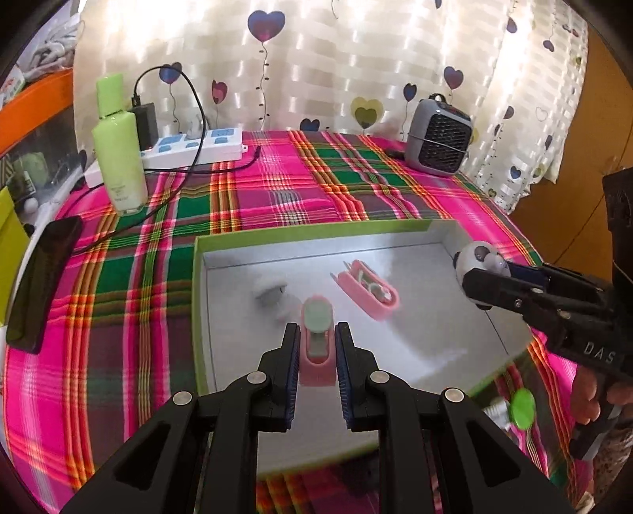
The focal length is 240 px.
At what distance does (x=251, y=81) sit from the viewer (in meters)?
0.33

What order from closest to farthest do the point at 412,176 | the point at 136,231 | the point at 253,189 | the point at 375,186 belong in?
1. the point at 136,231
2. the point at 253,189
3. the point at 375,186
4. the point at 412,176

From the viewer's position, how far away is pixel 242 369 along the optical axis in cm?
13.5

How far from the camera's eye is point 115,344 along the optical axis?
0.12 metres

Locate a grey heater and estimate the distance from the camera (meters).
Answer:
[438,138], 0.318 meters

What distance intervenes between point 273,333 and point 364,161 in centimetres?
31.3

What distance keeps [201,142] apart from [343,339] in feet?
0.95

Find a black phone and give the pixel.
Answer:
(44, 276)

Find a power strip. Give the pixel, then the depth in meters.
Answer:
(194, 147), 0.265 meters

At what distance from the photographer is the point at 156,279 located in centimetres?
16.3

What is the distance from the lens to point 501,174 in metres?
0.66

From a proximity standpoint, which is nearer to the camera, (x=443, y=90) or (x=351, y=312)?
(x=351, y=312)

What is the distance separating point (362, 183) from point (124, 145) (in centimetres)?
27.8

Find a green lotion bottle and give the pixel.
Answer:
(118, 157)

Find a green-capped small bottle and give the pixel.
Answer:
(514, 406)

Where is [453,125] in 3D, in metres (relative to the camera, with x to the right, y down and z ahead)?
(0.222, -0.232, 0.300)

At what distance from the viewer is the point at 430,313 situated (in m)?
0.18

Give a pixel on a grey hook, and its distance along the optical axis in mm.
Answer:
(271, 291), 157 mm

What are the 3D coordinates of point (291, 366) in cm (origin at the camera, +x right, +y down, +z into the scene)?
(-0.9, 3.7, 8.7)

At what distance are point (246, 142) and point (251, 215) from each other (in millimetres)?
197

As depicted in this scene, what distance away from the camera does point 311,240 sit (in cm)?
18.5

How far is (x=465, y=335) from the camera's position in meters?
0.17

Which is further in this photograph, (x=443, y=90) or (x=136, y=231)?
(x=443, y=90)
